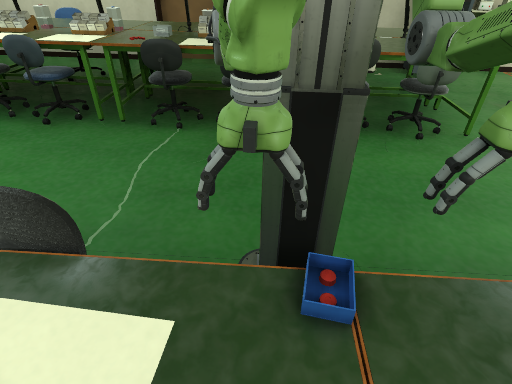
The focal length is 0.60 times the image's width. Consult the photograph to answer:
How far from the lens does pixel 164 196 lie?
2121 mm

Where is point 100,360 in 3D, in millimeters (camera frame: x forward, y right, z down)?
(490, -245, 265)

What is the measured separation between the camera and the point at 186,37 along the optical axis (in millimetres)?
3068

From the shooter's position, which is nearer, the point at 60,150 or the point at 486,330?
the point at 486,330

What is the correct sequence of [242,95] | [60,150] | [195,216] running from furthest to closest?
1. [60,150]
2. [195,216]
3. [242,95]

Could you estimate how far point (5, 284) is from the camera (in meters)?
0.606

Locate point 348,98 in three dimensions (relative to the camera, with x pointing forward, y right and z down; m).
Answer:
(0.831, 0.247, -0.250)

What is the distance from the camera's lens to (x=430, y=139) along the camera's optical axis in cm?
296.8

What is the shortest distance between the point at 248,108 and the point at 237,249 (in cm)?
143.4

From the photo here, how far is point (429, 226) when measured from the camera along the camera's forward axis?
6.281 feet

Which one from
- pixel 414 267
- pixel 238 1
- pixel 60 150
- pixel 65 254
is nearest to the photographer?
pixel 238 1

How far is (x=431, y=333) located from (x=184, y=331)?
0.426 meters

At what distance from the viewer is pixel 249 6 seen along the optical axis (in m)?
0.279

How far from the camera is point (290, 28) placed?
31.9 cm

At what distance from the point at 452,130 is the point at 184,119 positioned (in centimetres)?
275.0

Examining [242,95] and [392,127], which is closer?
[242,95]

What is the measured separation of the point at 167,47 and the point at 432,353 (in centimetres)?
281.5

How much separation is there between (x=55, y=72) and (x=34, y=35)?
0.430 meters

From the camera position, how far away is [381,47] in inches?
110.93

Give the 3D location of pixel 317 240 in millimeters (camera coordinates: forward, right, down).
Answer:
(1126, 223, 176)

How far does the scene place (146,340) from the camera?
518mm

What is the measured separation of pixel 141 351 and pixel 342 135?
2.353ft

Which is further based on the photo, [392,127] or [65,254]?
[392,127]
